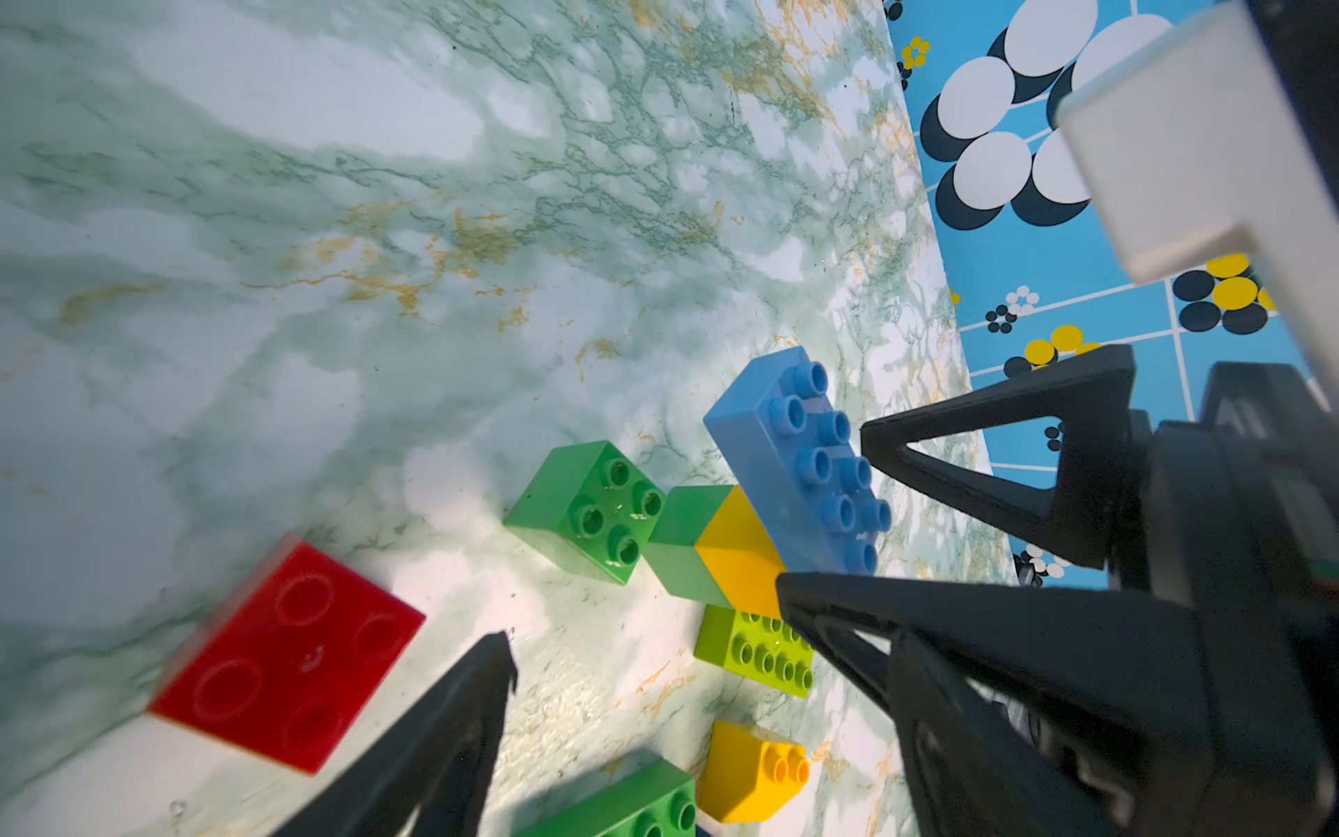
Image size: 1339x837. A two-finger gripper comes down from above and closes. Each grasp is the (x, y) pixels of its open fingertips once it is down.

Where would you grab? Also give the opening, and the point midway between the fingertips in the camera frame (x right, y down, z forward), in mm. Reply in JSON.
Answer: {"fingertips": [[174, 565], [394, 681]], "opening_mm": 56, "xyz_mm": [-97, 54, 115]}

